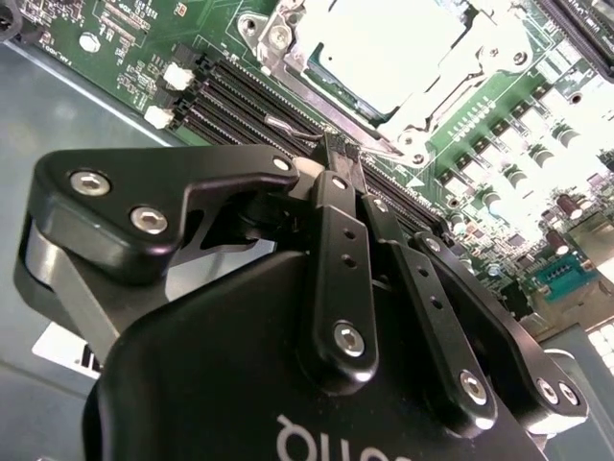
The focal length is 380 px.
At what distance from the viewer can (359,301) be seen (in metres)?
0.080

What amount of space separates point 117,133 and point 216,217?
3.33 inches

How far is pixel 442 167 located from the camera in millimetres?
184

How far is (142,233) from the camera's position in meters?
0.071

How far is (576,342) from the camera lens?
192 millimetres

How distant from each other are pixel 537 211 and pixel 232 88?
6.42 inches

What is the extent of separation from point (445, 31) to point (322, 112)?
5.8cm

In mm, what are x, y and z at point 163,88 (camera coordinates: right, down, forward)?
(-58, -58, 155)

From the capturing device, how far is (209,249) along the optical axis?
0.107 m

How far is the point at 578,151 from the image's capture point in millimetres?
173

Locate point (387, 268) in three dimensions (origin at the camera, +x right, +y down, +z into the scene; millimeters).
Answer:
(23, 11, 107)

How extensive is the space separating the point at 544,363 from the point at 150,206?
4.13 inches

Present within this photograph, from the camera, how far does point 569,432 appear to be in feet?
0.518

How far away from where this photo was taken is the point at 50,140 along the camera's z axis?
5.52 inches

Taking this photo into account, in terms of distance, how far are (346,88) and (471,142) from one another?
2.54 inches

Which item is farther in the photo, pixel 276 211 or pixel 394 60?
pixel 394 60

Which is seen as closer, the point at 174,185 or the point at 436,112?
the point at 174,185

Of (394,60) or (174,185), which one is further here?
(394,60)

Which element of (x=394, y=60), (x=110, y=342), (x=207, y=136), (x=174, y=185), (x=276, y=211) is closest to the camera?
(x=110, y=342)

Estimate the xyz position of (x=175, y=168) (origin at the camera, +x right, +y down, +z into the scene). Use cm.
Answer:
(-3.1, -1.5, 9.1)

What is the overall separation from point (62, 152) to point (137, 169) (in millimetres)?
14

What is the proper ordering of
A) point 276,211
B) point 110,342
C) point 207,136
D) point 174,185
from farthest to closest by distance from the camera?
point 207,136
point 276,211
point 174,185
point 110,342

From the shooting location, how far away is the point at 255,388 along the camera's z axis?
6.1cm
